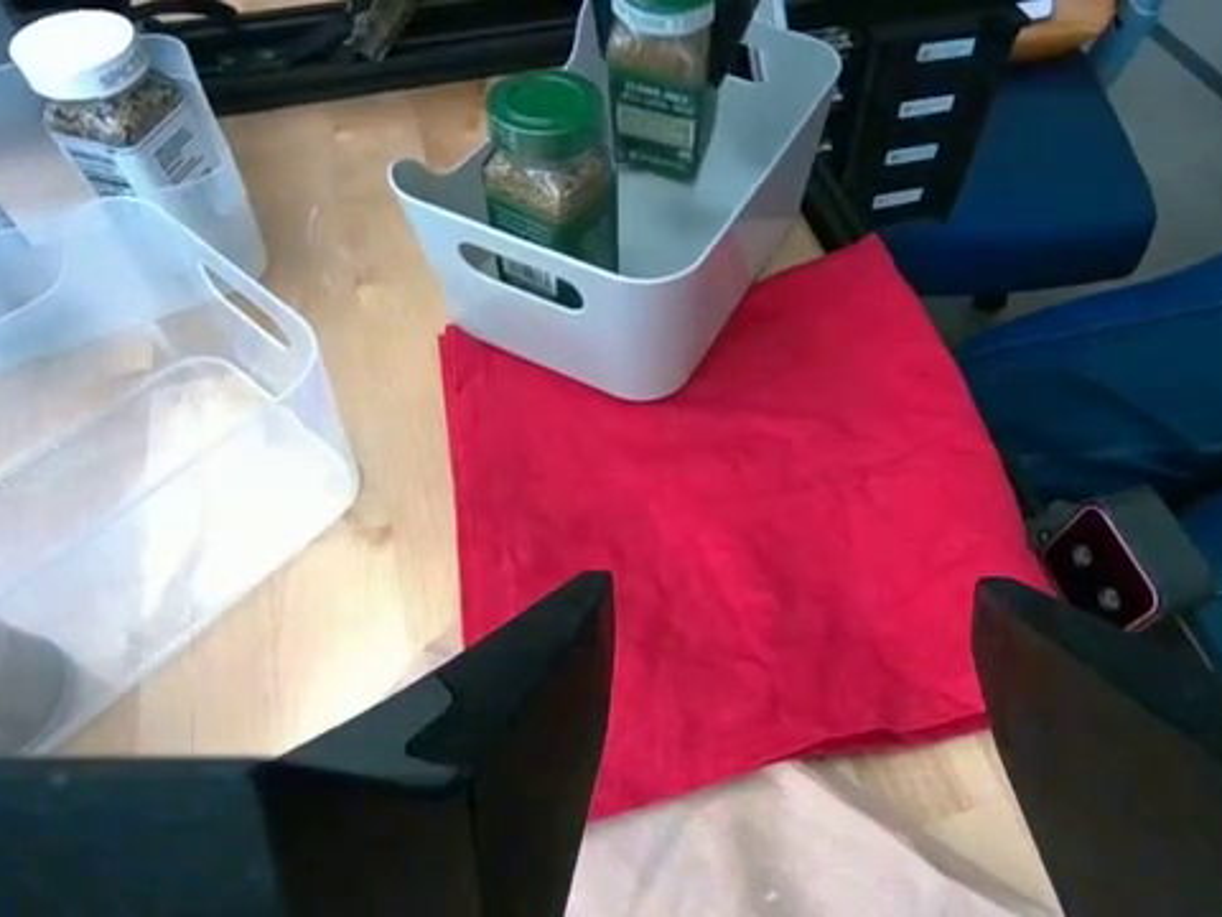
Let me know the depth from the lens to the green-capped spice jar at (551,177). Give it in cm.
31.6
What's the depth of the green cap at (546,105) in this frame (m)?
0.307
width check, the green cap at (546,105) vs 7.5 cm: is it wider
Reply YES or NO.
NO
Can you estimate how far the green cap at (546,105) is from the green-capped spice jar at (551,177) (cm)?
2.5
